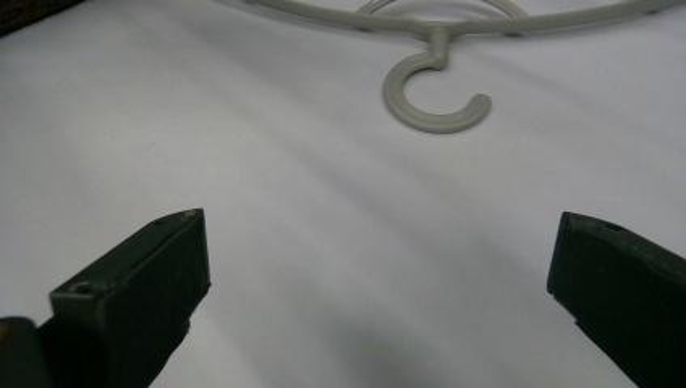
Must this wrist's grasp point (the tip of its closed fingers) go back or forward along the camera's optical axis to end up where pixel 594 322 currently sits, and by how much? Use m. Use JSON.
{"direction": "back", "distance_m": 0.037}

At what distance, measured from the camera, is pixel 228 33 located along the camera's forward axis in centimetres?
26.8

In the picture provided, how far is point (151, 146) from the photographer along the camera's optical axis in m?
0.208

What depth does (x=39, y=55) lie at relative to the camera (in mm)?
264

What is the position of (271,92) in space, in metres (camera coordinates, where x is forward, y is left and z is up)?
(0.228, 0.046, 0.065)

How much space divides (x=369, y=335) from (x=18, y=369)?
117mm

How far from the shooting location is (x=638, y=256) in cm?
6.6

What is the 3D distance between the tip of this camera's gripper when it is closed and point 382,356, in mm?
64

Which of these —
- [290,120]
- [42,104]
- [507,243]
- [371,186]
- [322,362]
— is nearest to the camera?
[322,362]

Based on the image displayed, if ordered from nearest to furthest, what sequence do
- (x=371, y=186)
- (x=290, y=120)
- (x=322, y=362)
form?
1. (x=322, y=362)
2. (x=371, y=186)
3. (x=290, y=120)

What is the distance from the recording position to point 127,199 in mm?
188

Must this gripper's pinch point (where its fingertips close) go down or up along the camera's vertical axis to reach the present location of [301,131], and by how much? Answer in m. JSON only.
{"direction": "up", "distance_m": 0.043}

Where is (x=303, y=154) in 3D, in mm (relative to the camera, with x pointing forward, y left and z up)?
(197, 22, 22)

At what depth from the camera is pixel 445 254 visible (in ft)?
0.527

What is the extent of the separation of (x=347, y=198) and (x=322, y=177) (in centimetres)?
1.9

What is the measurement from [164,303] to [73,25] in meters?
0.328

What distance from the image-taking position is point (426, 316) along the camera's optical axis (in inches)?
5.77

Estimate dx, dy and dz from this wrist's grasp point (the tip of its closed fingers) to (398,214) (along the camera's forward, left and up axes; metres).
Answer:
(0.061, -0.019, -0.004)

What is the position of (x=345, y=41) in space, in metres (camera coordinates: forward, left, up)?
(0.253, -0.002, 0.110)

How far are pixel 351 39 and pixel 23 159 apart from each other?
0.221m

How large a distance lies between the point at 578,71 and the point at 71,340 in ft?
0.900

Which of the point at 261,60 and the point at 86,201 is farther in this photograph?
the point at 261,60

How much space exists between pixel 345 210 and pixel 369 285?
40mm

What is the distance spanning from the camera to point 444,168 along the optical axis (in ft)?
0.614

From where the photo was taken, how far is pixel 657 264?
63 millimetres

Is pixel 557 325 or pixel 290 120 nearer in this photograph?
pixel 557 325

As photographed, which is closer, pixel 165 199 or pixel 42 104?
pixel 165 199
